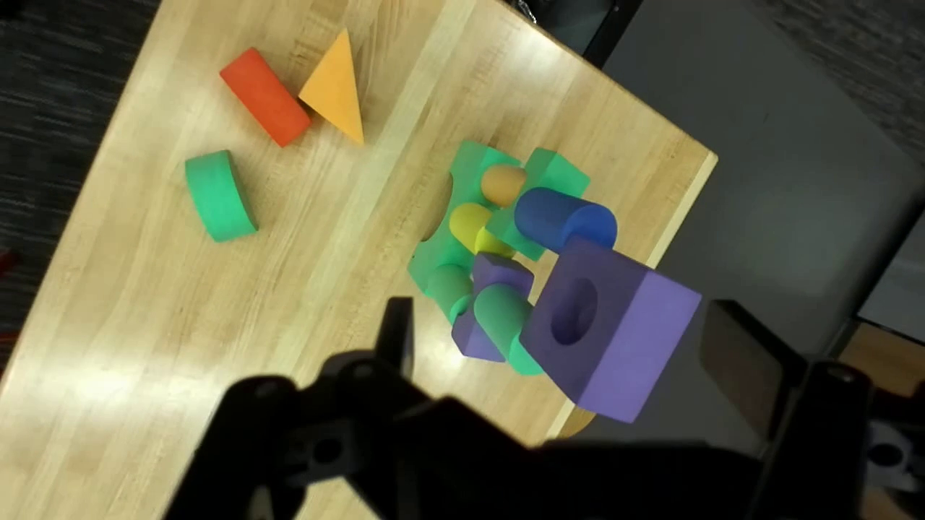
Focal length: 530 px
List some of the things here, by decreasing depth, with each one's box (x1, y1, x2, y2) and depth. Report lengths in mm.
- green block: [408, 141, 520, 293], 514 mm
- orange triangular block: [298, 29, 364, 144], 464 mm
- green block: [424, 264, 473, 324], 462 mm
- green half-round block: [185, 150, 257, 242], 461 mm
- orange cylinder: [481, 165, 527, 207], 450 mm
- red block: [220, 48, 311, 147], 441 mm
- purple block with hole: [452, 253, 533, 362], 404 mm
- green block: [486, 148, 590, 261], 385 mm
- green block: [473, 284, 543, 375], 358 mm
- blue cylinder: [515, 188, 617, 254], 335 mm
- purple block with hole: [520, 237, 701, 422], 265 mm

